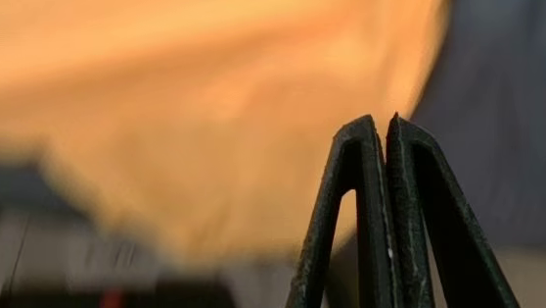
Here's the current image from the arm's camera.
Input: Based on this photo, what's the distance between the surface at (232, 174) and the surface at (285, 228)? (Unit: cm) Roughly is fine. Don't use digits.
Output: Four centimetres.
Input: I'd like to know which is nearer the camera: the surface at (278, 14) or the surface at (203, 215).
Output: The surface at (278, 14).
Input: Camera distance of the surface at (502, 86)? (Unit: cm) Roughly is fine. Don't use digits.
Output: Thirty centimetres.
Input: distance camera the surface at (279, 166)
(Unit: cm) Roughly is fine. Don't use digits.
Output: Thirty-four centimetres.
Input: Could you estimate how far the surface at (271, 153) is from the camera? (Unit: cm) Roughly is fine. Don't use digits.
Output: Thirty-four centimetres.
